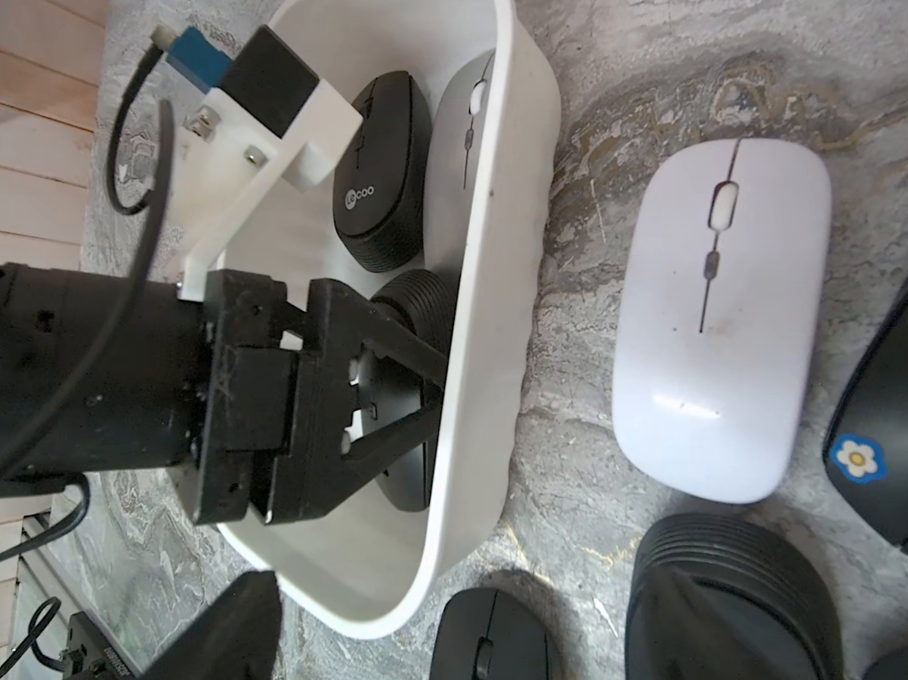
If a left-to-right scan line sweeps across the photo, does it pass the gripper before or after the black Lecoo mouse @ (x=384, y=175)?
after
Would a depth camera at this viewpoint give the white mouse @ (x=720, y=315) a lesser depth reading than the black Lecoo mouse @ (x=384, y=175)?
yes
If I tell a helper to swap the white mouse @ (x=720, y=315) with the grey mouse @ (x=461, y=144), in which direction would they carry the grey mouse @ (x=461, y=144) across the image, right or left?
right
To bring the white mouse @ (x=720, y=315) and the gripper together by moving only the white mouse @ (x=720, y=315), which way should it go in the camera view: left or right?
left
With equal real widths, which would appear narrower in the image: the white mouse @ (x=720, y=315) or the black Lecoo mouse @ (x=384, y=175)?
the black Lecoo mouse
